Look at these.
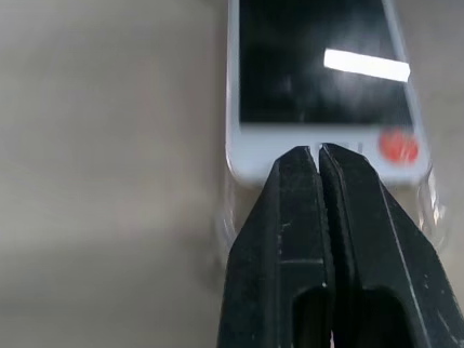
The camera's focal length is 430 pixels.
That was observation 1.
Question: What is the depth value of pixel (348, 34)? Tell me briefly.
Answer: Close to 13.1 centimetres.

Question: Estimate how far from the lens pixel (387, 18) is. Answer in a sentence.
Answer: Pixel (387, 18) sits about 13.5 centimetres away.

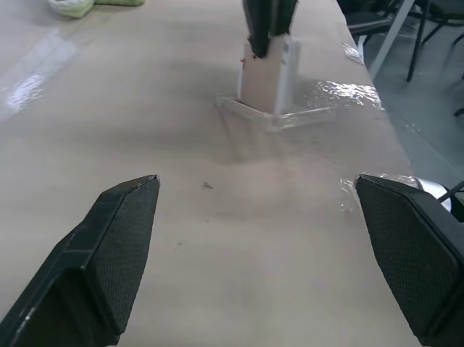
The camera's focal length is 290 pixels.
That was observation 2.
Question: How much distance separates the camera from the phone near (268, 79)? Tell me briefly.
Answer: Somewhere near 24.7 centimetres.

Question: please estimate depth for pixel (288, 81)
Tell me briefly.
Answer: 25.1 centimetres, roughly.

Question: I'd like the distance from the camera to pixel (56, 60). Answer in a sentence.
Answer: Pixel (56, 60) sits about 30.9 centimetres away.

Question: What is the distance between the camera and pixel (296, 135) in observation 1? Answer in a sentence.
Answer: It's 11.3 centimetres away.

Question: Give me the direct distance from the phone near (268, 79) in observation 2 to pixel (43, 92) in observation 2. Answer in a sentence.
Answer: The distance is about 21.4 centimetres.

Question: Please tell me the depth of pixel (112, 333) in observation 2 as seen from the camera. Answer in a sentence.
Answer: It's about 6.7 centimetres away.

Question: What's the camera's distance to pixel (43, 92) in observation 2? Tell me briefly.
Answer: Looks like 27.2 centimetres.

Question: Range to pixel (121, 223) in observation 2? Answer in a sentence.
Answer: It's 6.9 centimetres away.

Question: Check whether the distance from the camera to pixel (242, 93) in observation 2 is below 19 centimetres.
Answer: No

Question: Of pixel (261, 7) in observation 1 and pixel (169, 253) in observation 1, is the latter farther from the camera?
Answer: No

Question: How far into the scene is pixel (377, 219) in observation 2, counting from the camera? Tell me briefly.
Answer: 8.5 centimetres.

